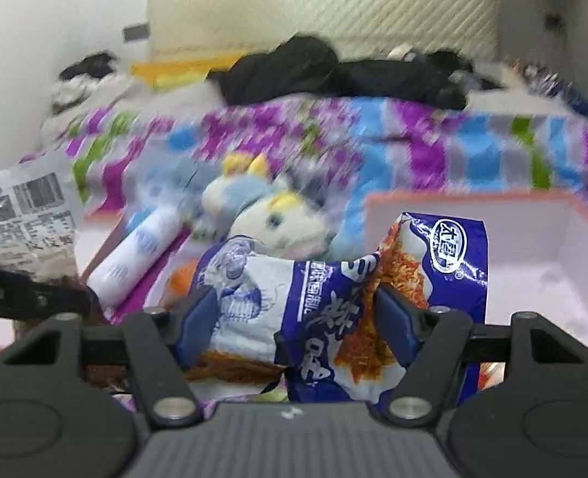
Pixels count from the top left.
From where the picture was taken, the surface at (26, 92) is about 59.1 inches away.
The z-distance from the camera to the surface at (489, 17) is 64.0 inches.
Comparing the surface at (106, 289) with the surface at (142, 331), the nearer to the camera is the surface at (142, 331).
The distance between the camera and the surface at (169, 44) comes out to 73.3 inches.
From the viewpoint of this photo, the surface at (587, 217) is 16.5 inches away.
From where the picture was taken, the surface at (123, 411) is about 2.2 inches away.
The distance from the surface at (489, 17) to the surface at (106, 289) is 80.5 inches.
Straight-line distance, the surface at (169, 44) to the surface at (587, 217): 80.1 inches.
